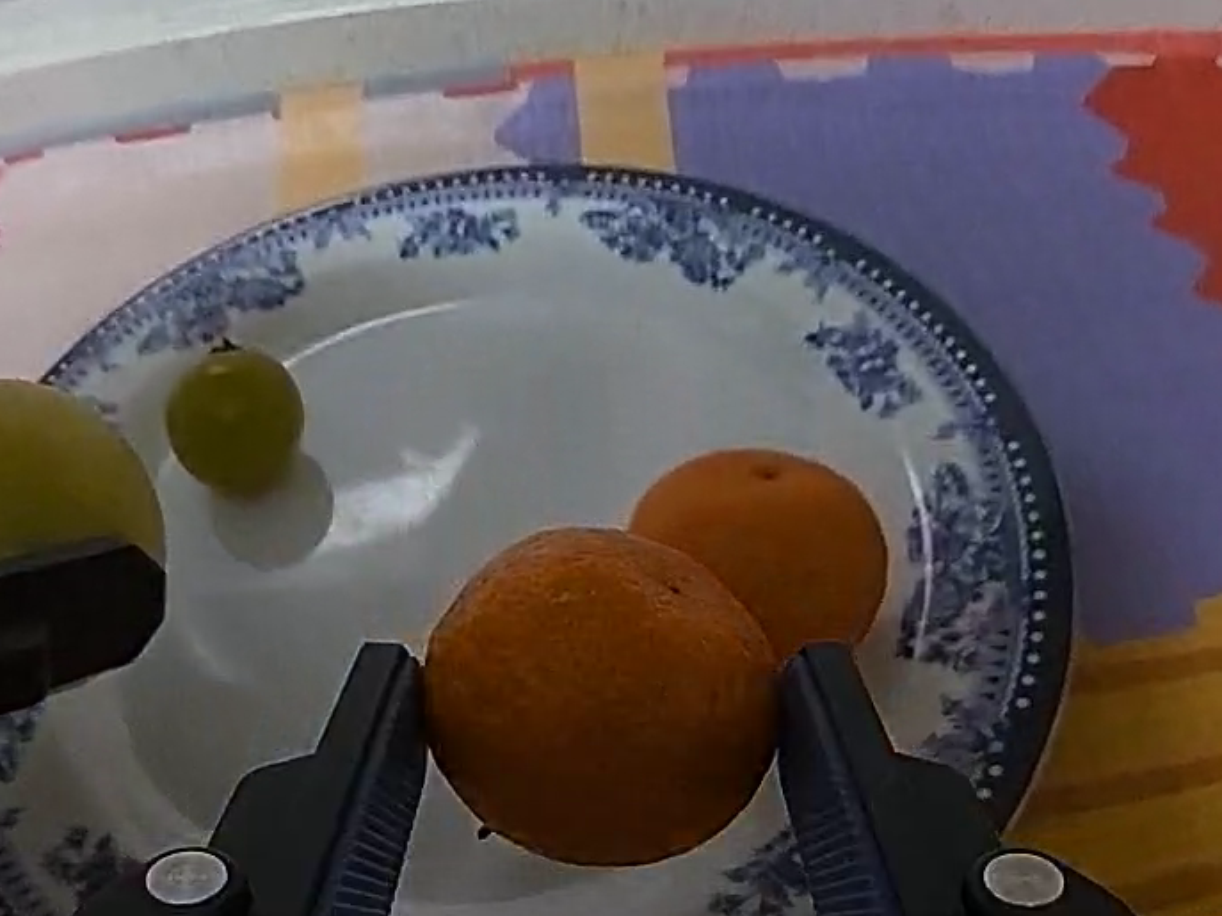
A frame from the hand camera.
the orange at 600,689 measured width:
1.4 in
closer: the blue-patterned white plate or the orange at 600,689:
the orange
